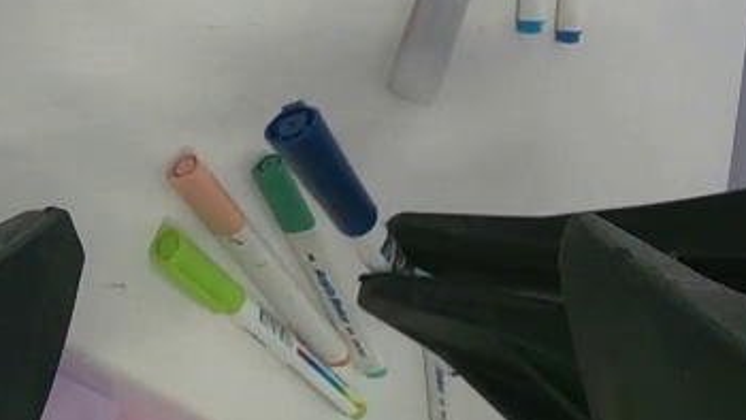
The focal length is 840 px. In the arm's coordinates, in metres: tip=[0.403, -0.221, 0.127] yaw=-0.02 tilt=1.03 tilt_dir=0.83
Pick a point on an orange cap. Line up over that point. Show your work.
Orange cap: pixel (192, 180)
Where the gripper would land: (8, 137)
Gap right in the image ≈ 0.057 m
Gap up in the image ≈ -0.021 m
Image right, in the arm's axes = (cos(yaw), sin(yaw)) = (cos(-0.02), sin(-0.02)) = (1.000, -0.020)
Image up, in the arm's axes = (-sin(yaw), cos(yaw)) = (0.020, 1.000)
Move = gap right · image right + gap up · image up = 0.057 · (1.000, -0.020) + (-0.021) · (0.020, 1.000) = (0.057, -0.022) m
New position = tip + move = (0.403, -0.221) + (0.057, -0.022) = (0.460, -0.243) m
Distance to move = √(0.057² + (-0.022)²) = 0.061 m
Lined up before the move (within 0.02 m)? 0.061 ≥ 0.02, so no
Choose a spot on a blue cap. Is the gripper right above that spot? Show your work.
Blue cap: pixel (297, 133)
Where the gripper would land: (8, 137)
Gap right in the image ≈ 0.014 m
Gap up in the image ≈ 0.012 m
Image right, in the arm's axes = (cos(yaw), sin(yaw)) = (cos(-0.02), sin(-0.02)) = (1.000, -0.020)
Image up, in the arm's axes = (-sin(yaw), cos(yaw)) = (0.020, 1.000)
Move = gap right · image right + gap up · image up = 0.014 · (1.000, -0.020) + 0.012 · (0.020, 1.000) = (0.014, 0.012) m
New position = tip + move = (0.403, -0.221) + (0.014, 0.012) = (0.417, -0.209) m
Distance to move = √(0.014² + 0.012²) = 0.018 m
Lined up (within 0.02 m)? 0.018 < 0.02, so yes
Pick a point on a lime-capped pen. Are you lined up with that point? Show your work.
Lime-capped pen: pixel (177, 256)
Where the gripper would land: (8, 137)
Gap right in the image ≈ 0.050 m
Gap up in the image ≈ -0.045 m
Image right, in the arm's axes = (cos(yaw), sin(yaw)) = (cos(-0.02), sin(-0.02)) = (1.000, -0.020)
Image up, in the arm's axes = (-sin(yaw), cos(yaw)) = (0.020, 1.000)
Move = gap right · image right + gap up · image up = 0.050 · (1.000, -0.020) + (-0.045) · (0.020, 1.000) = (0.049, -0.046) m
New position = tip + move = (0.403, -0.221) + (0.049, -0.046) = (0.452, -0.267) m
Distance to move = √(0.049² + (-0.046)²) = 0.067 m
Lined up (within 0.02 m)? 0.067 ≥ 0.02, so no
